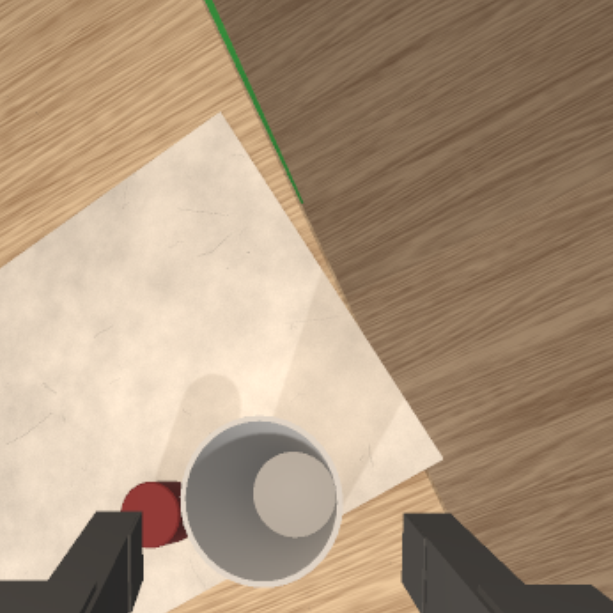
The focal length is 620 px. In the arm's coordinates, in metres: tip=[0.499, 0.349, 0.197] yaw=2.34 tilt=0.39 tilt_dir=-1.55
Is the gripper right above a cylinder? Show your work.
Cylinder: at (158, 512)
Spot straight below the gripper: (361, 504)
Gap right in the image ≈ -0.125 m
Gap up in the image ≈ -0.006 m
Image right, in the arm's axes = (cos(yaw), sin(yaw)) = (cos(2.34), sin(2.34)) = (-0.696, 0.718)
Image up, in the arm's axes = (-sin(yaw), cos(yaw)) = (-0.718, -0.696)
Move = gap right × image right + gap up × image up = -0.125 × (-0.696, 0.718) + (-0.006) × (-0.718, -0.696) = (0.091, -0.086) m
Target = tip + move = (0.499, 0.349) + (0.091, -0.086) = (0.590, 0.263) m
Length of the move = √(0.091² + (-0.086)²) = 0.125 m
Lined up (within 0.02 m)? 0.125 ≥ 0.02, so no
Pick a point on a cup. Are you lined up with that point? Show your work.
Cup: at (261, 502)
Spot straight below the gripper: (361, 504)
Gap right in the image ≈ -0.065 m
Gap up in the image ≈ 0.000 m
Image right, in the arm's axes = (cos(yaw), sin(yaw)) = (cos(2.34), sin(2.34)) = (-0.696, 0.718)
Image up, in the arm's axes = (-sin(yaw), cos(yaw)) = (-0.718, -0.696)
Move = gap right × image right + gap up × image up = -0.065 × (-0.696, 0.718) + 0.000 × (-0.718, -0.696) = (0.045, -0.047) m
Target = tip + move = (0.499, 0.349) + (0.045, -0.047) = (0.544, 0.302) m
Length of the move = √(0.045² + (-0.047)²) = 0.065 m
Lined up (within 0.02 m)? 0.065 ≥ 0.02, so no
